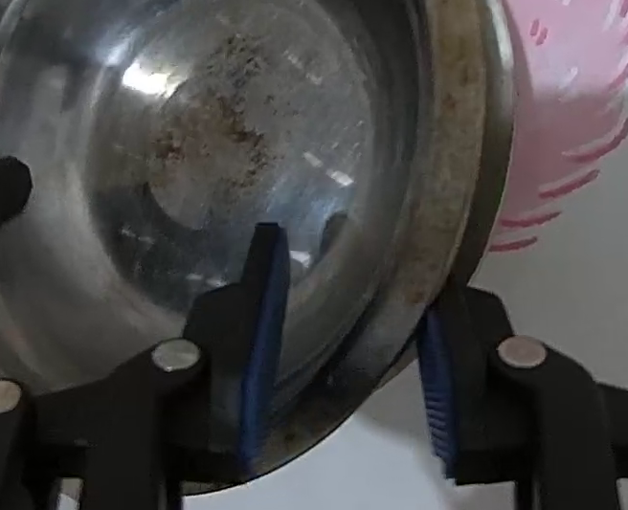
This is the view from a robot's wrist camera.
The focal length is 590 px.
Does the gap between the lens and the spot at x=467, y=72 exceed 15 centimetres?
no
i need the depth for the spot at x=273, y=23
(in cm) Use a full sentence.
The camera sees the spot at x=273, y=23 at a depth of 16.7 centimetres.
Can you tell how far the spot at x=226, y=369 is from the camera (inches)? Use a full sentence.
Along the camera's viewing axis, the spot at x=226, y=369 is 3.4 inches out.
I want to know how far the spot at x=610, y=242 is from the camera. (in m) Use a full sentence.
The distance between the lens and the spot at x=610, y=242 is 0.162 metres.
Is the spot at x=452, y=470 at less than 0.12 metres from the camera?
yes
